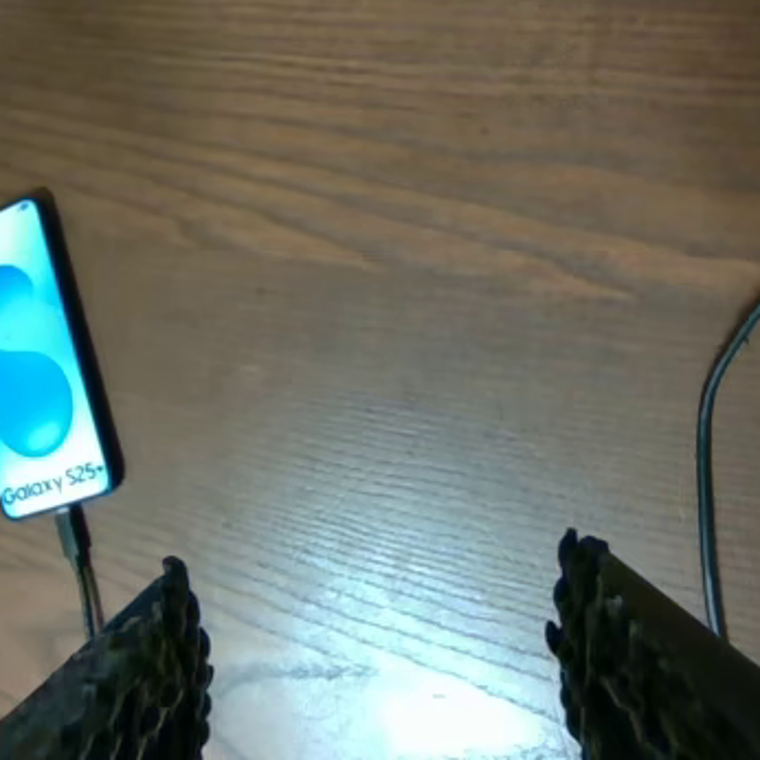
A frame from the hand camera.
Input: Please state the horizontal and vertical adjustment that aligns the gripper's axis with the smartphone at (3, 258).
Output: left by 18.5 cm, down by 3.3 cm
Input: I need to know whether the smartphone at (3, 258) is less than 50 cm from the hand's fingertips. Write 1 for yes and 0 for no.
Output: 1
